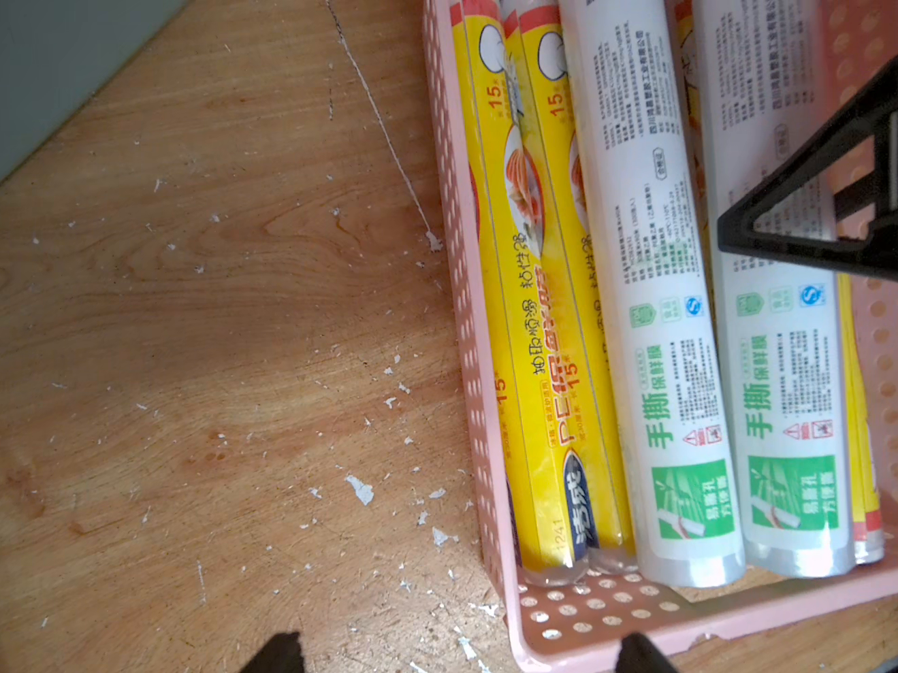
Give the sideways, vertical and forward/back distances from the fingertips to the white barcoded roll near (630, 111). Answer in centimetres. Count right and down and forward as positive. Answer: (+8.1, -10.2, +17.7)
How far do the fingertips need to slide left or right to match up with the pink basket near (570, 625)? Answer in centimetres. Use signs: + is right. Answer: +5.6
Along the gripper's pointing direction, would the pink basket lie beyond a 3 centimeters advance? Answer: yes
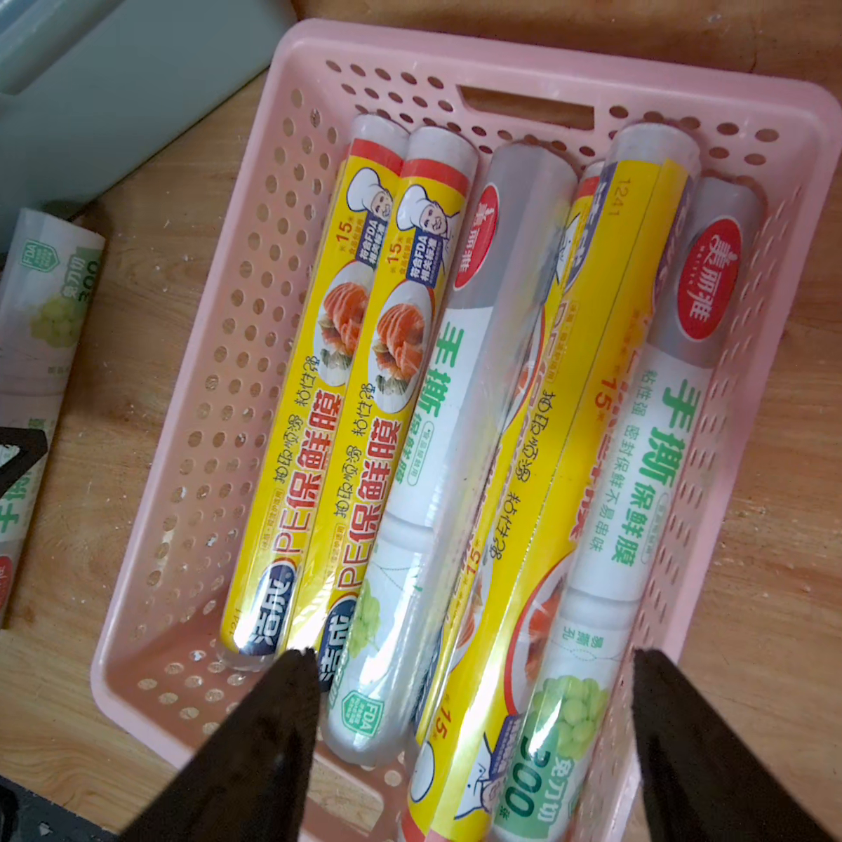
Give the sideways, vertical and forward/back distances from the fingertips to the pink basket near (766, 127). Answer in centimetres. Use signs: + is right and down and forward. Answer: (+10.9, -9.8, +15.0)
